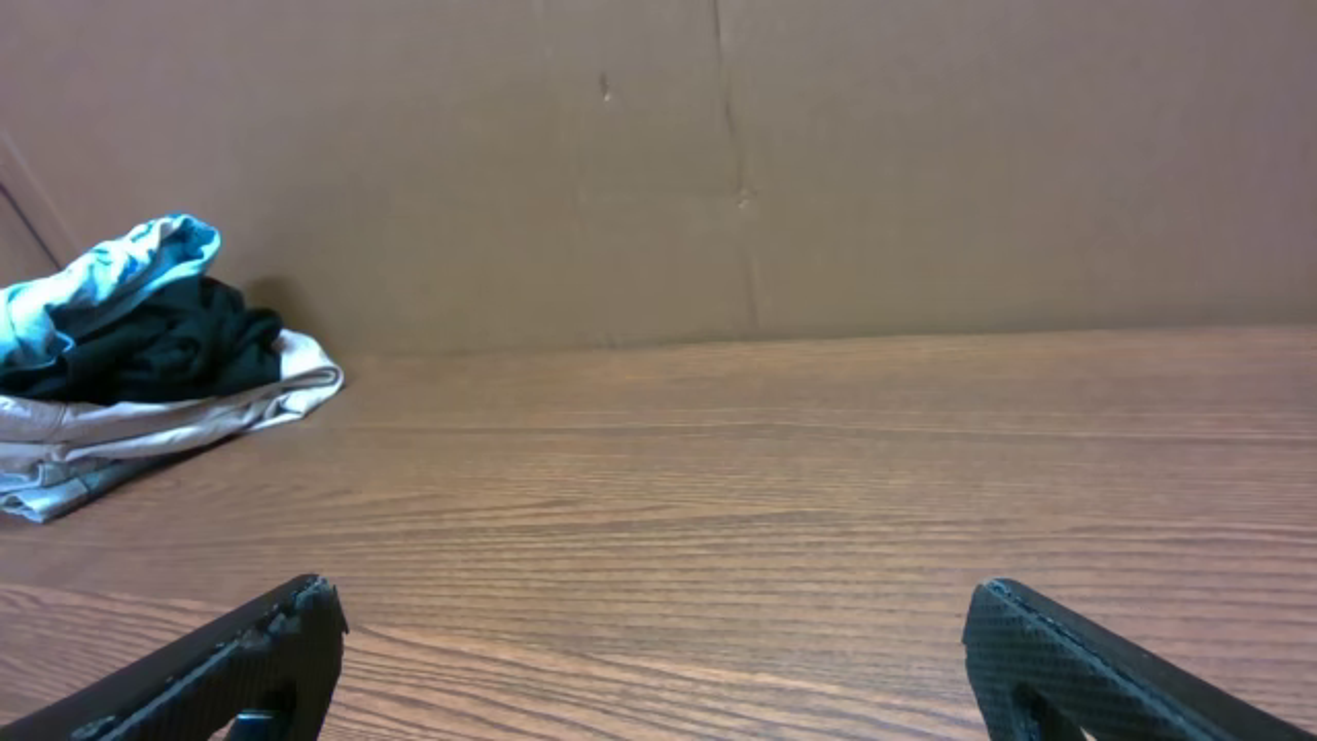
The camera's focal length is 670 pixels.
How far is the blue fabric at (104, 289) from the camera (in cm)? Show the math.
True span ≈ 6.1 cm
Opposite edges: (87, 252), (118, 317)
Span in pixels = √((118 - 87)² + (317 - 252)²) = 72 px
Depth = focal length × true span / span in pixels = 670 × 6.1 / 72 = 56.8 cm
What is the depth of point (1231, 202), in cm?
49.5
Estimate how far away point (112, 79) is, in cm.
67.3
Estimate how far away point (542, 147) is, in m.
0.600
